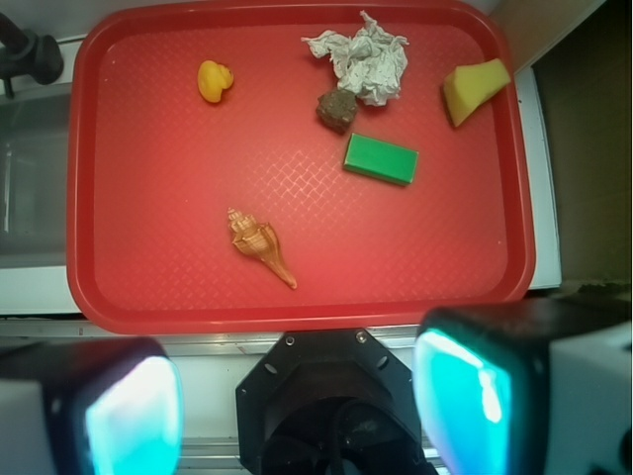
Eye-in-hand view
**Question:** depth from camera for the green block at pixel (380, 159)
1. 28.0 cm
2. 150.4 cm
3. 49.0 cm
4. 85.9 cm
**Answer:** 1

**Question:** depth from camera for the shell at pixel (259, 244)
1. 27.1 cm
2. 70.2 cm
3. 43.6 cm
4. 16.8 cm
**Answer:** 1

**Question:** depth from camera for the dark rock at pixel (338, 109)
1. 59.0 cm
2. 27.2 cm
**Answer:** 2

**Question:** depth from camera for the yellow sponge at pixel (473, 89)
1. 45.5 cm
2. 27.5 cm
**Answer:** 2

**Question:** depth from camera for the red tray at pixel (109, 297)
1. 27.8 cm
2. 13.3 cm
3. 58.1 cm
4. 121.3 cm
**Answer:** 1

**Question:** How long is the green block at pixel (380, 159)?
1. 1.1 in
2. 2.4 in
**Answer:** 2

